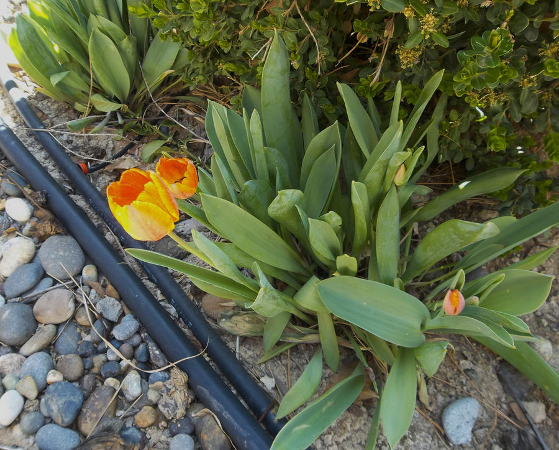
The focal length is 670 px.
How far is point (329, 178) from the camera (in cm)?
64.4
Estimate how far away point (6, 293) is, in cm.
72.6
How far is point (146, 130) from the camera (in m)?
0.886
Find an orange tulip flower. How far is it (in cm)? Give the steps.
Location: (143, 204)
Opposite edges: (120, 176), (167, 233)
Span in the image = sqrt((167 - 120)**2 + (233 - 176)**2) = 74 px
Physical span ~ 5.7 cm
Depth = focal length * physical span / span in the image = 670 * 5.7 / 74 = 51.6 cm
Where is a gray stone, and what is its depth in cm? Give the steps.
Location: (97, 408)
Opposite edges: (80, 431), (112, 387)
Span in the image = sqrt((112 - 80)**2 + (431 - 387)**2) = 54 px
Physical span ~ 5.2 cm
Depth = focal length * physical span / span in the image = 670 * 5.2 / 54 = 64.5 cm
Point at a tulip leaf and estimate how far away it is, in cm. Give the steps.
Location: (280, 107)
Opposite edges: (274, 32), (292, 186)
Span in the image = sqrt((292 - 274)**2 + (186 - 32)**2) = 155 px
Physical span ~ 15.6 cm
Depth = focal length * physical span / span in the image = 670 * 15.6 / 155 = 67.4 cm
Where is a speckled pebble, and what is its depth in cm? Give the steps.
Location: (460, 419)
Opposite edges: (453, 444), (467, 397)
Span in the image = sqrt((467 - 453)**2 + (444 - 397)**2) = 49 px
Physical span ~ 4.7 cm
Depth = focal length * physical span / span in the image = 670 * 4.7 / 49 = 64.3 cm
